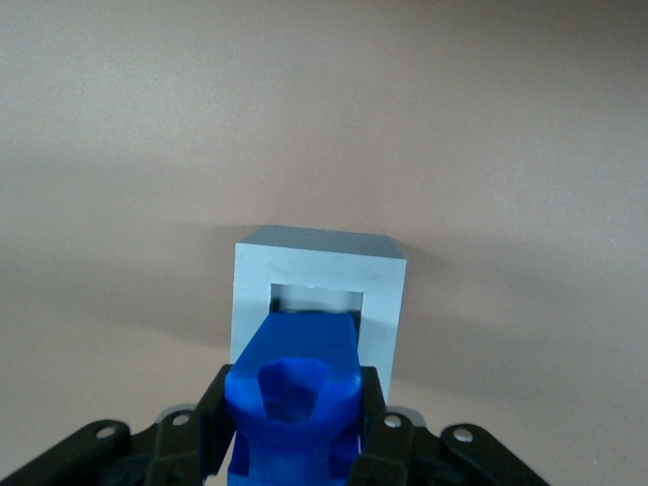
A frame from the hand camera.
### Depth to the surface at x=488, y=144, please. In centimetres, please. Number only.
27.0

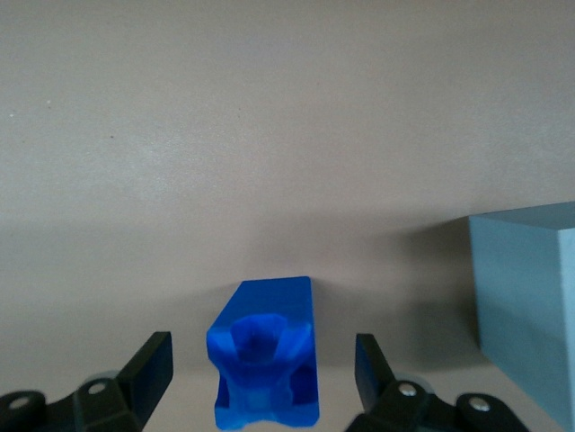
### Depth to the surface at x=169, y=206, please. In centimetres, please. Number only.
22.2

